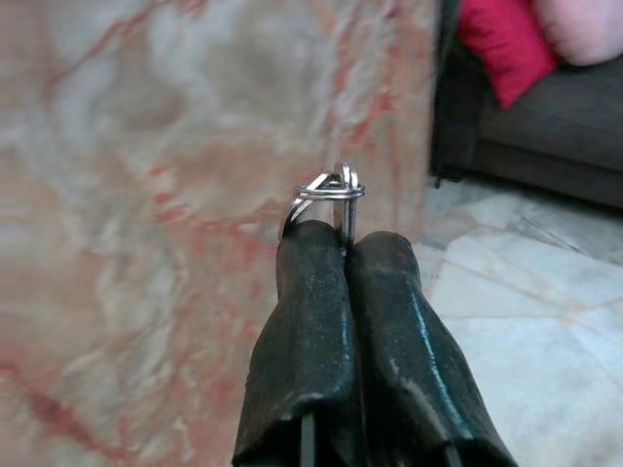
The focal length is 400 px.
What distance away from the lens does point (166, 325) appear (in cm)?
37.0

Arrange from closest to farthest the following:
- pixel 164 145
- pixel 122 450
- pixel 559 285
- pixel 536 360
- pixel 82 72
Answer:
pixel 82 72 → pixel 164 145 → pixel 122 450 → pixel 536 360 → pixel 559 285

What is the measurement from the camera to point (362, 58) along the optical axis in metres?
0.505

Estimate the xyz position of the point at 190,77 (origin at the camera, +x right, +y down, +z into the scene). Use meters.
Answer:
(-0.096, -0.123, 0.312)

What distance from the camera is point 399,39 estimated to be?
0.570 metres

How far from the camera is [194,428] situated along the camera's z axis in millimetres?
449

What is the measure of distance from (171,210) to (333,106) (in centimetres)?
24.7

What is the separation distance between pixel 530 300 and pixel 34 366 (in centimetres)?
111.0

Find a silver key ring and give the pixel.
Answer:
(330, 191)

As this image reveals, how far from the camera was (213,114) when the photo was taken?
34.1 cm

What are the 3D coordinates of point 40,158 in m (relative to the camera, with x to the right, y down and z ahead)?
(-0.168, -0.046, 0.244)

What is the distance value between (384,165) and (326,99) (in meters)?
0.220

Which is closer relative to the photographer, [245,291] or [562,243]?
[245,291]

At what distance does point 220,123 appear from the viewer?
35.0 centimetres

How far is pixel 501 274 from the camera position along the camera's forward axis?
1.141 metres

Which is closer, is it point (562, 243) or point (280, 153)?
point (280, 153)

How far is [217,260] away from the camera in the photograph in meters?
0.399

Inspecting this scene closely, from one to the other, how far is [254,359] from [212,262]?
33.9 centimetres
